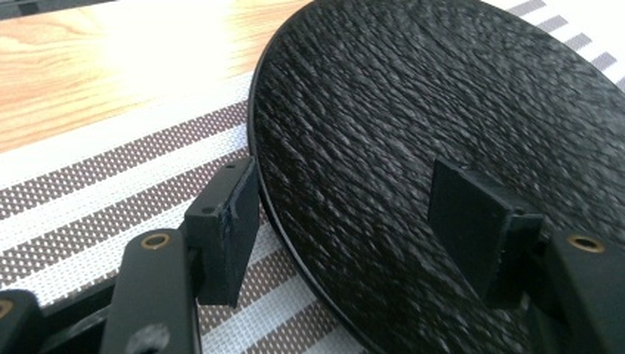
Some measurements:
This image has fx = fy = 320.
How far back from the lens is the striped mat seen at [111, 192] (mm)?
Maybe 118 millimetres.

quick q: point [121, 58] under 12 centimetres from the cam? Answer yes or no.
No

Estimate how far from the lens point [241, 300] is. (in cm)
I'd estimate 11.0 centimetres.

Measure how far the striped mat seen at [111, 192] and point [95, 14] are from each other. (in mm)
Approximately 136 millimetres.

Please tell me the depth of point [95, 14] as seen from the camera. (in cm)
Depth: 18.9 centimetres.

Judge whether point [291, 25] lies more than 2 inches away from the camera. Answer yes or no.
Yes

